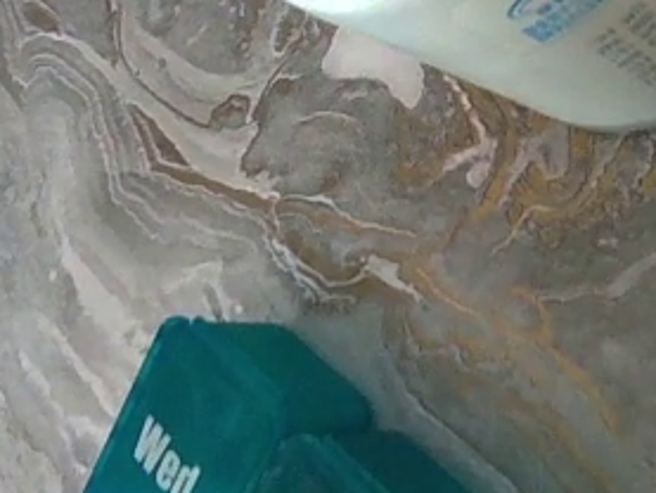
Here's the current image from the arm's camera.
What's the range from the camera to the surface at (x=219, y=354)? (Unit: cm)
13.6cm
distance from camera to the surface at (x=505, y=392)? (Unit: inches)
5.2in
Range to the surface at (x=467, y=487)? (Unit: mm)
134mm
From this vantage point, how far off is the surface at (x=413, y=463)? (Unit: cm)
13.2cm
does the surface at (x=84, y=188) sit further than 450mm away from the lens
No
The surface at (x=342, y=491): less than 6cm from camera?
No
